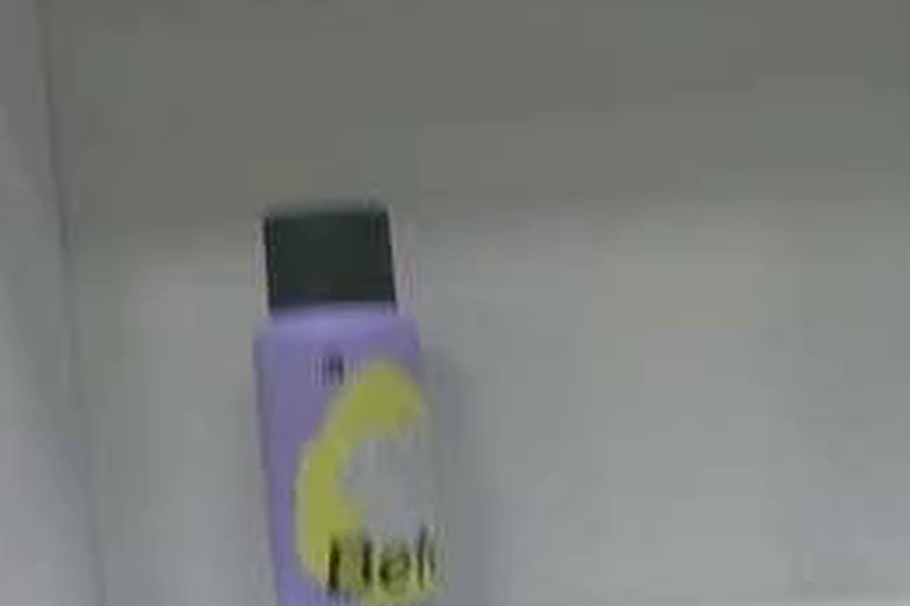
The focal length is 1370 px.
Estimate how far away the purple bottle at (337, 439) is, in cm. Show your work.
True size: about 4.2 cm
Edge pixels: (264, 446), (424, 431)
Size in the image = sqrt((424 - 264)^2 + (446 - 431)^2) = 161 px
Depth = focal length * true size / size in the image = 1370 * 4.2 / 161 = 35.7 cm
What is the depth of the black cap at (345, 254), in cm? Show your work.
True size: about 3.2 cm
Edge pixels: (268, 260), (390, 252)
Size in the image = sqrt((390 - 268)^2 + (260 - 252)^2) = 122 px
Depth = focal length * true size / size in the image = 1370 * 3.2 / 122 = 35.9 cm
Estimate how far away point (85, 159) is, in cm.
41.8
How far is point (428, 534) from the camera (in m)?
0.367
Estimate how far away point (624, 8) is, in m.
0.405
